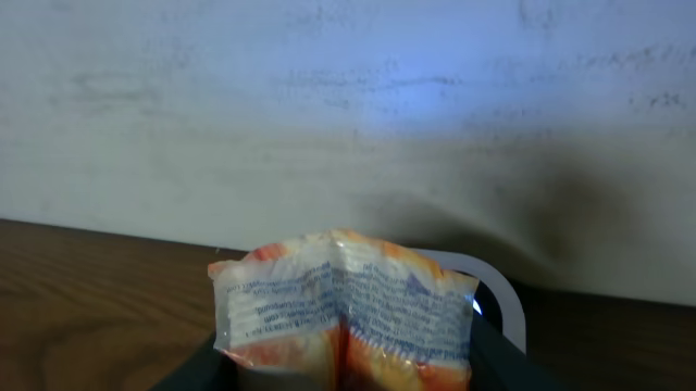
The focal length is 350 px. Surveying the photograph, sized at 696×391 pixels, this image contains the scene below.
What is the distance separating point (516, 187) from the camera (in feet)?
0.536

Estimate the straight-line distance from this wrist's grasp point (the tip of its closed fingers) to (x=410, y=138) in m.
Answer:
0.097

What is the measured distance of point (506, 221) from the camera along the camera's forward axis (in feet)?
0.590

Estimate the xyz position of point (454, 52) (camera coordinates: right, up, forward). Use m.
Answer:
(0.041, 0.053, 0.133)

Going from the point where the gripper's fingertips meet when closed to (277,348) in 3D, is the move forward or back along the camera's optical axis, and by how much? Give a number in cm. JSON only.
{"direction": "back", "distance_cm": 3.1}

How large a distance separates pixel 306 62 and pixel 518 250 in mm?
148

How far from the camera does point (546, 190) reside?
160 millimetres

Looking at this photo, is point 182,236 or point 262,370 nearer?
point 262,370

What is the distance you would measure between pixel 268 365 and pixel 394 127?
4.79 inches

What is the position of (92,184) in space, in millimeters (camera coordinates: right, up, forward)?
(-202, 8, 281)

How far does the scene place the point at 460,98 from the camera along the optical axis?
0.142 metres

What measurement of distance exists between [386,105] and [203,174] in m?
0.135

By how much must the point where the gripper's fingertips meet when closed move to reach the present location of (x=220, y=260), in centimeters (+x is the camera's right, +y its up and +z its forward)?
(-9.9, -1.8, 18.4)

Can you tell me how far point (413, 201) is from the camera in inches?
7.46

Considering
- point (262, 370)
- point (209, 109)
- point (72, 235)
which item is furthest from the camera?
point (72, 235)

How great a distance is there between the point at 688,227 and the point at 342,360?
0.173 m

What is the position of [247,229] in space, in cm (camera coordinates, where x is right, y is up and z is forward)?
(-7.2, -2.6, 26.1)

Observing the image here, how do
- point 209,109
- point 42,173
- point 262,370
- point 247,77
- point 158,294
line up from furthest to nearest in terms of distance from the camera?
1. point 42,173
2. point 158,294
3. point 209,109
4. point 247,77
5. point 262,370

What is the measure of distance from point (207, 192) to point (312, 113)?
114 mm

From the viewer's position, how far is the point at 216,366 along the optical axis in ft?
0.197

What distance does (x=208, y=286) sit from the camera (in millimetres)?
264

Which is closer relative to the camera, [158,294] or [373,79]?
[373,79]

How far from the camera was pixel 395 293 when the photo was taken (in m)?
0.068

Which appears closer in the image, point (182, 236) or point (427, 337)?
point (427, 337)

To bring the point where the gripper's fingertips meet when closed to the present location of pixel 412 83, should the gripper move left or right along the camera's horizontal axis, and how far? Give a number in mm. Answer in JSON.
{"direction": "right", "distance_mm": 28}

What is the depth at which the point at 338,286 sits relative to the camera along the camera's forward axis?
2.76 inches

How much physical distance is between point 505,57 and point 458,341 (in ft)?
0.345
